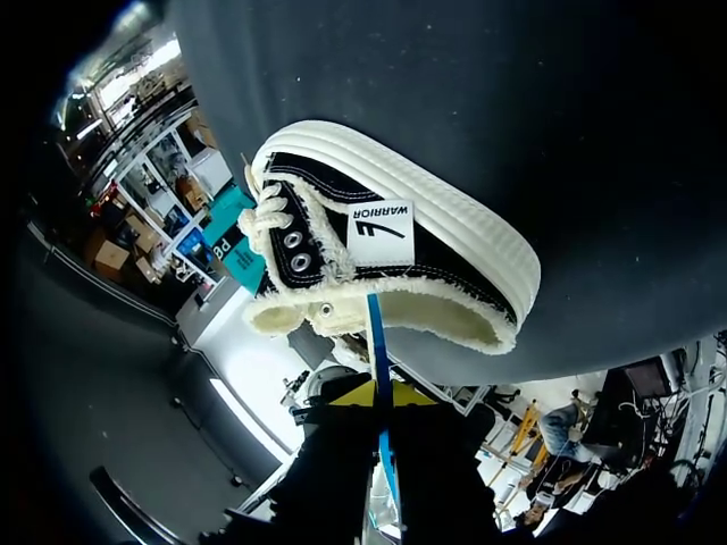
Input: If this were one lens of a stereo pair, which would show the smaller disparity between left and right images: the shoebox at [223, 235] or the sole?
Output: The shoebox.
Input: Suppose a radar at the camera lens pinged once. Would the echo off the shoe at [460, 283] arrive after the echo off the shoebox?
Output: No.
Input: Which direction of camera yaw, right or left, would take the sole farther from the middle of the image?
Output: Left.
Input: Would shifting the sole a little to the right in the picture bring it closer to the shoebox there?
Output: No.
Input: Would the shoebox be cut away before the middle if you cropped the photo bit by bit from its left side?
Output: Yes.
